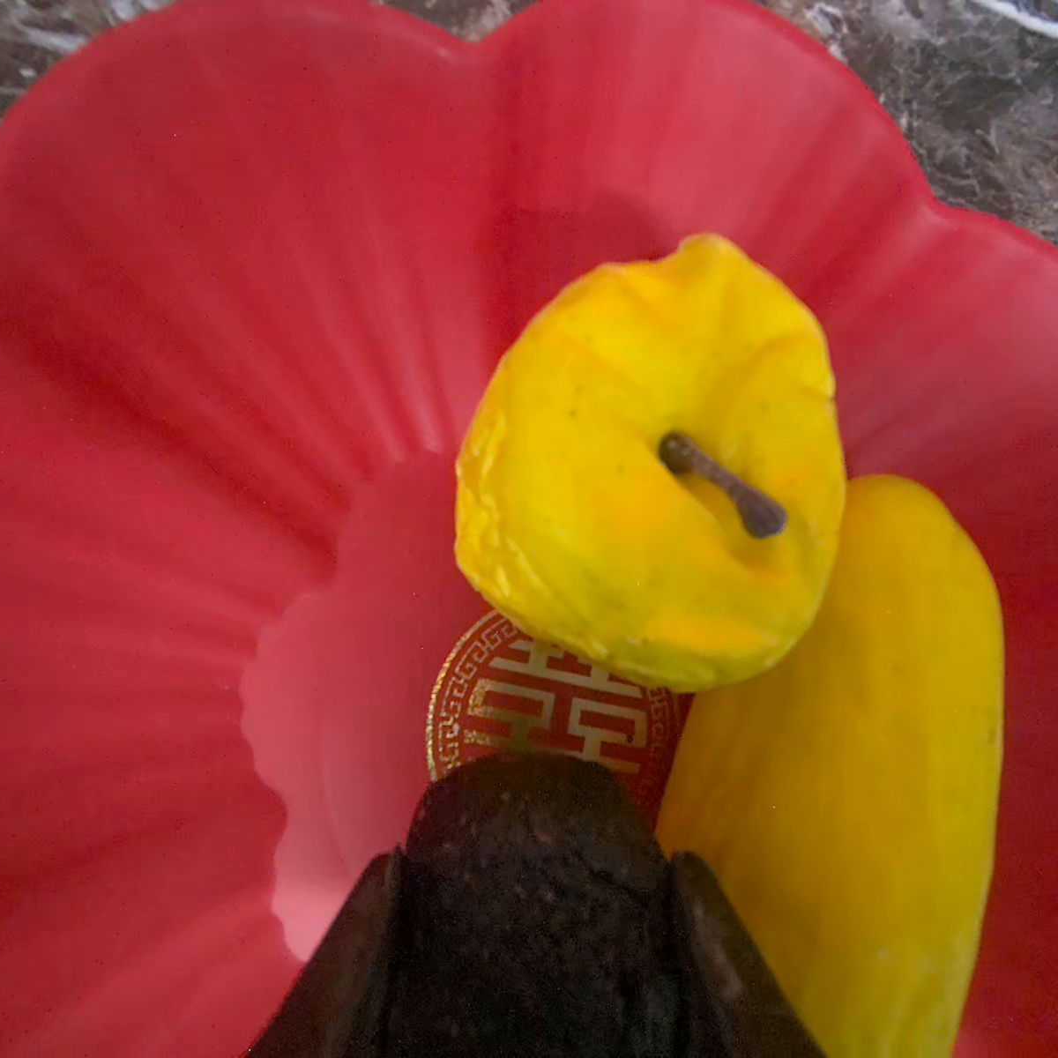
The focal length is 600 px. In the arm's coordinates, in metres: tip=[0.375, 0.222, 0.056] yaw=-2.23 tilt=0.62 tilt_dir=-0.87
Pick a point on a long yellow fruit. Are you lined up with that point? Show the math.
Long yellow fruit: at (855, 733)
Spot straight below the gripper: (524, 879)
Gap right in the picture ≈ 0.050 m
Gap up in the picture ≈ 0.021 m
Picture right, in the arm's axes = (cos(yaw), sin(yaw)) = (cos(-2.23), sin(-2.23)) = (-0.612, -0.790)
Picture up, in the arm's axes = (-sin(yaw), cos(yaw)) = (0.790, -0.612)
Move = gap right × picture right + gap up × picture up = 0.050 × (-0.612, -0.790) + 0.021 × (0.790, -0.612) = (-0.014, -0.052) m
New position = tip + move = (0.375, 0.222) + (-0.014, -0.052) = (0.361, 0.170) m
Length of the move = √((-0.014)² + (-0.052)²) = 0.054 m
Lined up (within 0.02 m)? 0.054 ≥ 0.02, so no
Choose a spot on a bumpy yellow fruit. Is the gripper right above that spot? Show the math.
Bumpy yellow fruit: at (644, 478)
Spot straight below the gripper: (524, 879)
Gap right in the picture ≈ 0.014 m
Gap up in the picture ≈ 0.056 m
Picture right, in the arm's axes = (cos(yaw), sin(yaw)) = (cos(-2.23), sin(-2.23)) = (-0.612, -0.790)
Picture up, in the arm's axes = (-sin(yaw), cos(yaw)) = (0.790, -0.612)
Move = gap right × picture right + gap up × picture up = 0.014 × (-0.612, -0.790) + 0.056 × (0.790, -0.612) = (0.036, -0.045) m
New position = tip + move = (0.375, 0.222) + (0.036, -0.045) = (0.411, 0.177) m
Length of the move = √(0.036² + (-0.045)²) = 0.058 m
Lined up (within 0.02 m)? 0.058 ≥ 0.02, so no
